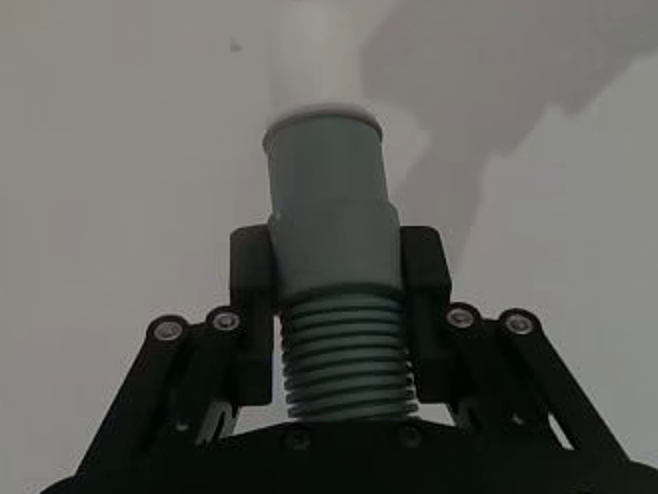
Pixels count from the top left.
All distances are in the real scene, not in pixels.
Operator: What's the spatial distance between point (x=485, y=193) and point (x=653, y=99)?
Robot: 64 millimetres.
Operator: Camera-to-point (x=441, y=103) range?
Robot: 295 millimetres.
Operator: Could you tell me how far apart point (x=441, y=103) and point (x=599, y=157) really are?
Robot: 61 millimetres.
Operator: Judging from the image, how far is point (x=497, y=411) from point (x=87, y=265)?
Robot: 228 millimetres.
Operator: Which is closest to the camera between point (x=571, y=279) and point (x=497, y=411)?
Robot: Point (x=497, y=411).
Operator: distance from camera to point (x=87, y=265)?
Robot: 318 millimetres.
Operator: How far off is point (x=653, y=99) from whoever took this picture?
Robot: 264 millimetres.
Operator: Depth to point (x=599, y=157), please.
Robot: 267 millimetres.
